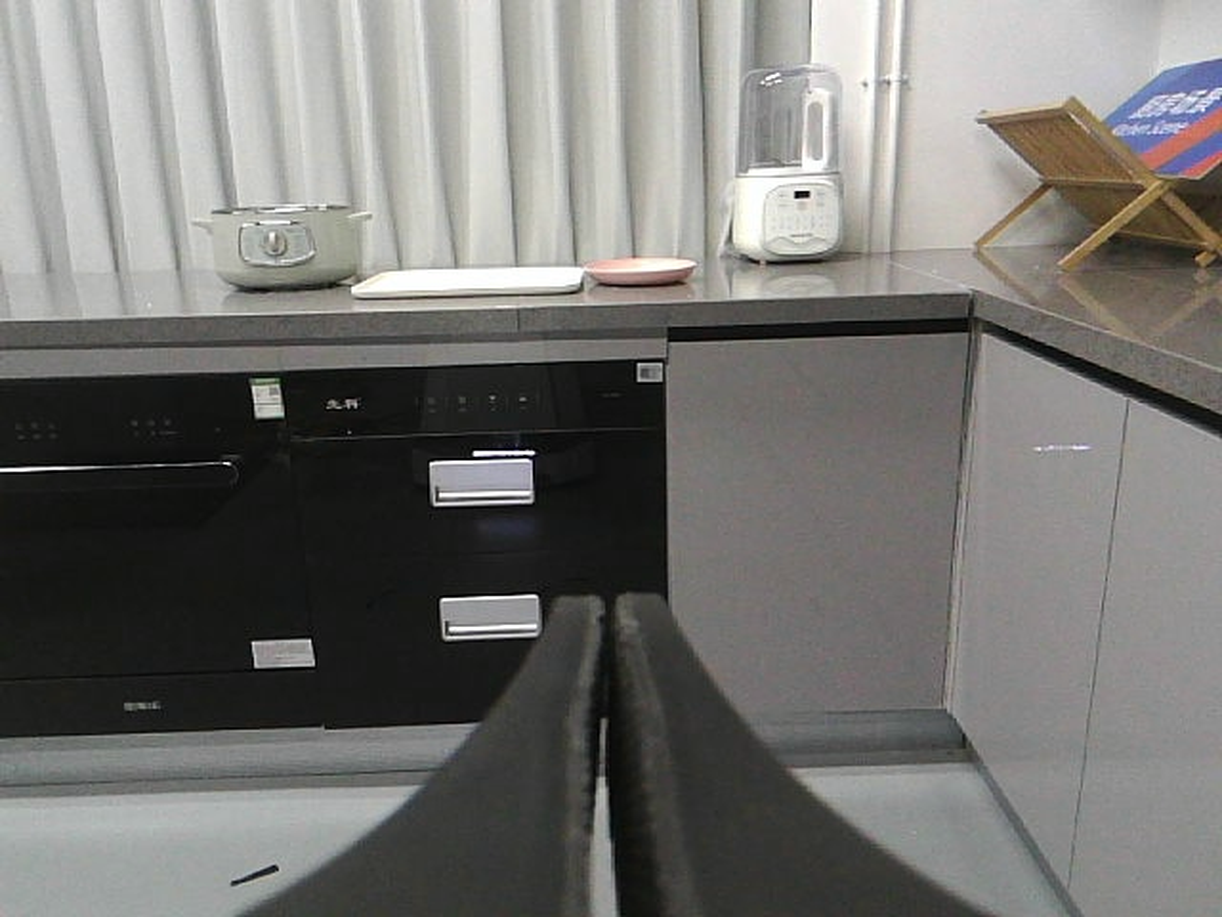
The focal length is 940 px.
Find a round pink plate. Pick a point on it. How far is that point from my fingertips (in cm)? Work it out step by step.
Where the fingertips would meet: pixel (610, 662), depth ≈ 12.0 cm
Round pink plate: pixel (617, 272), depth ≈ 157.7 cm
Ahead = object depth - fingertip depth = 157.7 - 12.0 = 145.7 cm
Right of the fingertips ≈ 1.3 cm
Down from the fingertips ≈ -29.2 cm
Total distance = √(ahead² + right² + down²) = √(145.7² + 1.3² + (-29.2)²) = 148.6 cm
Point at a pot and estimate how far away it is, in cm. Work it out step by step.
Position in the image: (287, 247)
Opposite edges: (282, 205), (282, 287)
Apparent size = 287 - 205 = 82 px
Real size ≈ 13.9 cm
Depth = focal length · real size / apparent size = 940 · 13.9 / 82 = 159.3 cm
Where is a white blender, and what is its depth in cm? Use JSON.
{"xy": [787, 218], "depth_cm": 170.1}
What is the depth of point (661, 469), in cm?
151.7
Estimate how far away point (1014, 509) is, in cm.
128.0
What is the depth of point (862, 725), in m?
1.591
